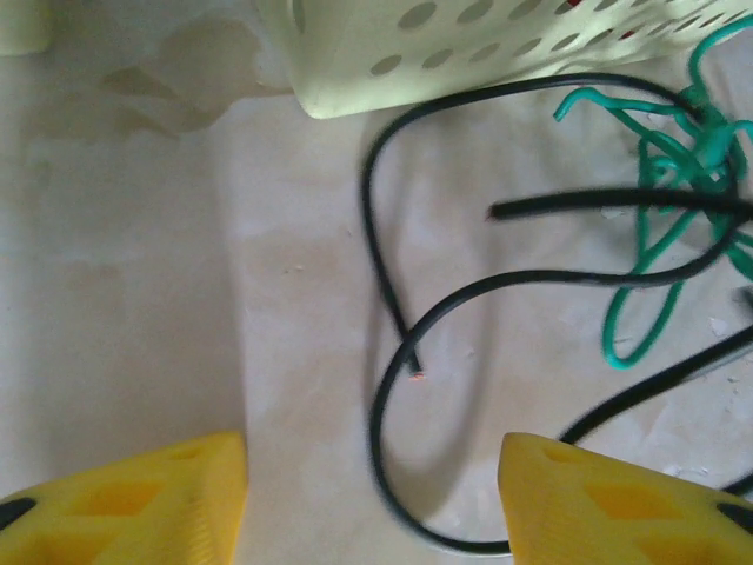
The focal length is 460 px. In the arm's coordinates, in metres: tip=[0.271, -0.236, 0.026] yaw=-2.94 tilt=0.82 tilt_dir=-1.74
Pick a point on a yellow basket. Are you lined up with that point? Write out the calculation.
Yellow basket: at (359, 55)
Where the gripper would land if lowered vertically: (353, 452)
Offset right in the picture ≈ -0.012 m
Offset up in the picture ≈ 0.078 m
Picture right, in the arm's axes = (cos(yaw), sin(yaw)) = (cos(-2.94), sin(-2.94)) = (-0.980, -0.200)
Picture up, in the arm's axes = (-sin(yaw), cos(yaw)) = (0.200, -0.980)
Move = offset right × picture right + offset up × picture up = -0.012 × (-0.980, -0.200) + 0.078 × (0.200, -0.980) = (0.027, -0.074) m
New position = tip + move = (0.271, -0.236) + (0.027, -0.074) = (0.298, -0.310) m
Distance to move = √(0.027² + (-0.074)²) = 0.079 m
Lined up (within 0.02 m)? 0.079 ≥ 0.02, so no
